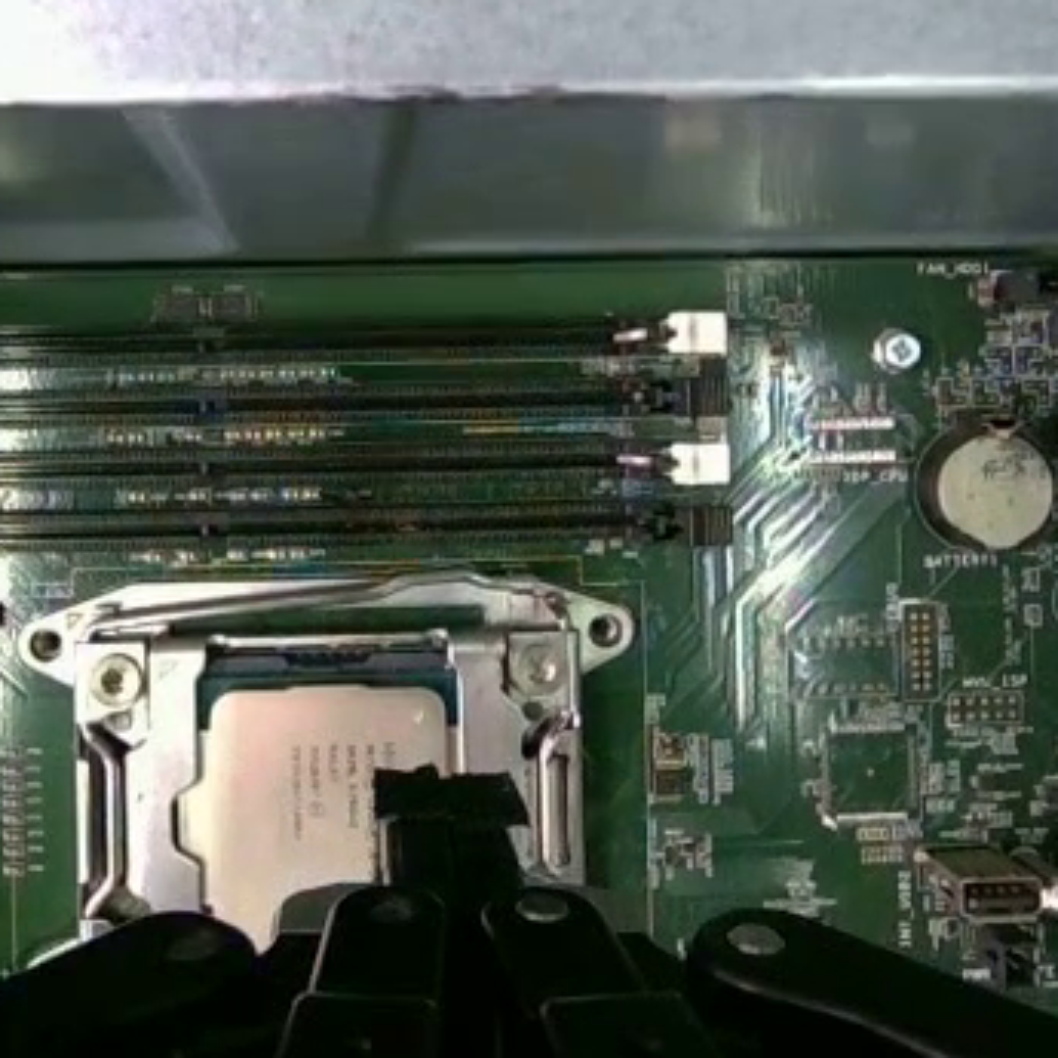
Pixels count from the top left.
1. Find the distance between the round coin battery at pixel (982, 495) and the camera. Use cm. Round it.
20 cm or so.
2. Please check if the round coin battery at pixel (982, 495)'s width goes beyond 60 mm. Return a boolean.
false
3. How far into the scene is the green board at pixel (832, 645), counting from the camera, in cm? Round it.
Maybe 21 cm.
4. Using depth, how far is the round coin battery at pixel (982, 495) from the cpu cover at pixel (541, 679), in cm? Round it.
Looks like 8 cm.
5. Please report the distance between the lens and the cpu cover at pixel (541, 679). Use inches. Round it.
The camera is 8 in from the cpu cover at pixel (541, 679).
